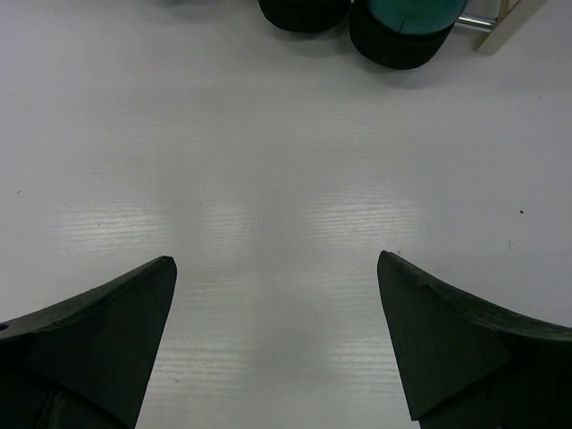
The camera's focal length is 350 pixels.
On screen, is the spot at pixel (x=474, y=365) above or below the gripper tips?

below

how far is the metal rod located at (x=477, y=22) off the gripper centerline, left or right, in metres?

right: 0.15 m

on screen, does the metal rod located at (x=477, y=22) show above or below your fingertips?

above

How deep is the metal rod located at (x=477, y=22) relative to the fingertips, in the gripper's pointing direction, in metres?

0.21 m

